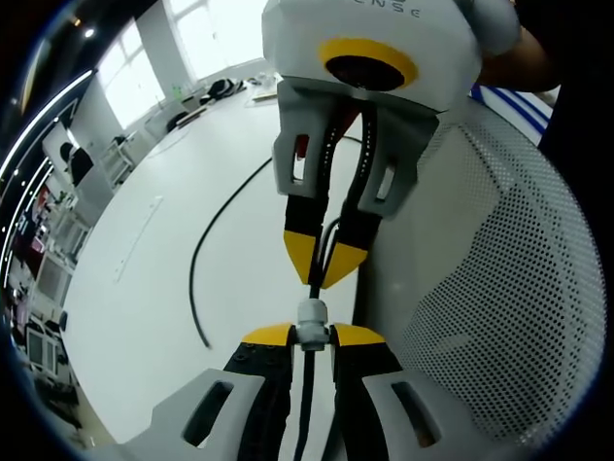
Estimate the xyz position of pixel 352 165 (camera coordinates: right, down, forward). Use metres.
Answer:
(0.094, -0.136, 0.409)

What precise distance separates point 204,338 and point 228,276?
0.363 ft

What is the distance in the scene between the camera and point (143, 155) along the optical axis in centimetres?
228.4

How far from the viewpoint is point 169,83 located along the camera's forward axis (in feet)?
5.441

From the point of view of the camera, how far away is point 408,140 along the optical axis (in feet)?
0.276

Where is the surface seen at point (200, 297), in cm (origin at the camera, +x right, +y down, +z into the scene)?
(-17.8, 11.1, 29.8)

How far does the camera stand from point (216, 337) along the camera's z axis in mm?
253

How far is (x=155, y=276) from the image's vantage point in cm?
34.2

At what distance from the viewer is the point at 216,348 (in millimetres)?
242

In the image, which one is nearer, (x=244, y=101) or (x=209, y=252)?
(x=209, y=252)

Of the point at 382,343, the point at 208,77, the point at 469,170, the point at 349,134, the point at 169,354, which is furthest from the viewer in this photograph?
the point at 208,77

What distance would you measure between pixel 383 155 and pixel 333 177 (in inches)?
12.39

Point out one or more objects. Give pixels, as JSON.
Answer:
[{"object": "white cable gland", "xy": [312, 320]}, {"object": "white table", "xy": [133, 288]}, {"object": "black cable", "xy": [191, 280]}]

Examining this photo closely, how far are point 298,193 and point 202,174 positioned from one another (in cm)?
52.7

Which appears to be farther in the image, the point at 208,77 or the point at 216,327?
the point at 208,77

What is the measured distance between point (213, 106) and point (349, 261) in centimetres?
142.9

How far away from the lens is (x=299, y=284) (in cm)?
28.3

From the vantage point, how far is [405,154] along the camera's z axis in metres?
0.088
